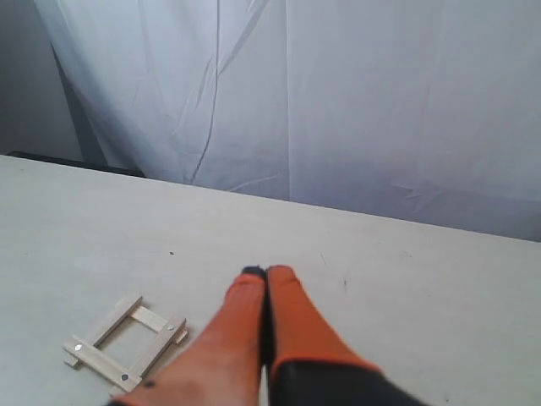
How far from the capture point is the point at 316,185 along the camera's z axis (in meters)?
0.858

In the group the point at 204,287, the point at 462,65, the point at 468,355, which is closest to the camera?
the point at 468,355

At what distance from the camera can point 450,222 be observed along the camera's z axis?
79.2 centimetres

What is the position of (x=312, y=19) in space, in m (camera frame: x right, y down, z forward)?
(0.071, -0.275, 0.695)

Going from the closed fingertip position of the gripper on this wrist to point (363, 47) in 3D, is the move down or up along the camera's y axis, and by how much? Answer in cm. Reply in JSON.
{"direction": "up", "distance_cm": 25.8}

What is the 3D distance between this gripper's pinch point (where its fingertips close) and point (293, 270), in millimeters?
489

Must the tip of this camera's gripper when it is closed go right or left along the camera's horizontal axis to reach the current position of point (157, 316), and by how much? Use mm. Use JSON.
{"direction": "left", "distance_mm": 138}

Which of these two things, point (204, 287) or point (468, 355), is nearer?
point (468, 355)

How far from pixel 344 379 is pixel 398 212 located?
79.2cm

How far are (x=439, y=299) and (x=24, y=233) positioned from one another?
0.635 metres

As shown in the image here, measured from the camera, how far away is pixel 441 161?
2.424ft

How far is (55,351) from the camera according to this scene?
1.585 ft

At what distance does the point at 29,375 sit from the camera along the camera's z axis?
0.456 m

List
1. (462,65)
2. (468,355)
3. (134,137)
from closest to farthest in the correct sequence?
(468,355)
(462,65)
(134,137)

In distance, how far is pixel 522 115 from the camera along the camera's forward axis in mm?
658

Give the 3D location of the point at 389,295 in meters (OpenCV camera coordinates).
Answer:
(0.159, 0.146, 0.555)

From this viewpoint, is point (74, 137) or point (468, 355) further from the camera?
point (74, 137)

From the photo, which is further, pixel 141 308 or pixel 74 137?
pixel 74 137

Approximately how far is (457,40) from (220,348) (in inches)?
26.76

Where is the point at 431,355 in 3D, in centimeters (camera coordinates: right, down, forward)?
(18.3, 19.3, 47.6)

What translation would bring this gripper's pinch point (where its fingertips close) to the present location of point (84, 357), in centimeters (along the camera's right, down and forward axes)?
(-20.7, 16.1, 35.1)

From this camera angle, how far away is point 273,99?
0.796 metres

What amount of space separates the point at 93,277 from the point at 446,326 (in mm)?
471

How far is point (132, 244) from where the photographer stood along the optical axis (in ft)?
2.148

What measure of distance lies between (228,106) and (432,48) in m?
0.388

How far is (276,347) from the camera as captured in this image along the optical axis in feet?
0.282

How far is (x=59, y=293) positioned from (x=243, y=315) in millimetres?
561
